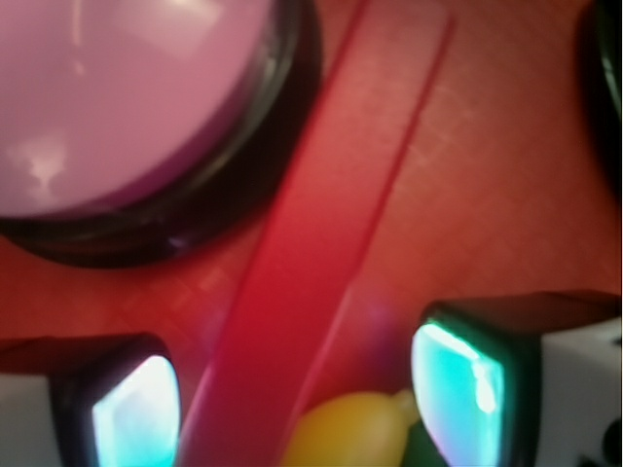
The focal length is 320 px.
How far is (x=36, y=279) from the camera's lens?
0.251 feet
